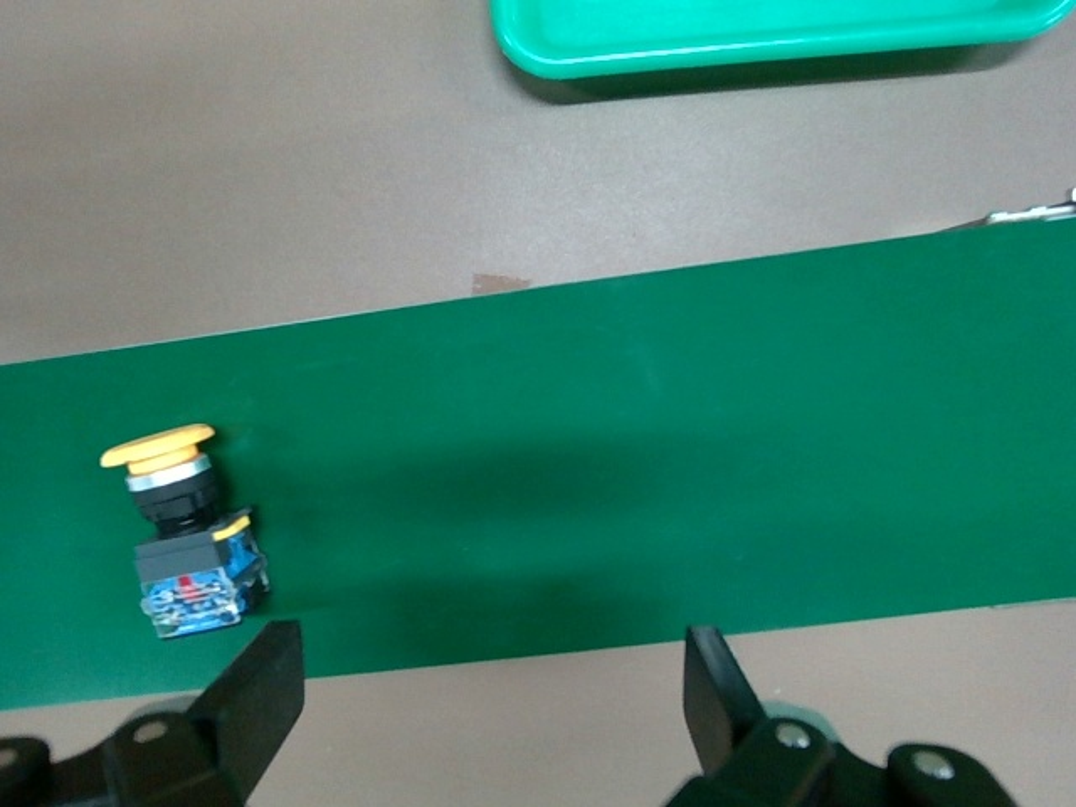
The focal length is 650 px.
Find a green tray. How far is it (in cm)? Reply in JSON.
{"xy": [555, 37], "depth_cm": 30.5}
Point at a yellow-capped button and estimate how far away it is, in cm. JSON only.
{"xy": [165, 449], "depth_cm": 24.9}
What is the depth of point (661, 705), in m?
0.34
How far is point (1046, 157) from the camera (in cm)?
30.2
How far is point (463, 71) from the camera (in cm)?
31.1
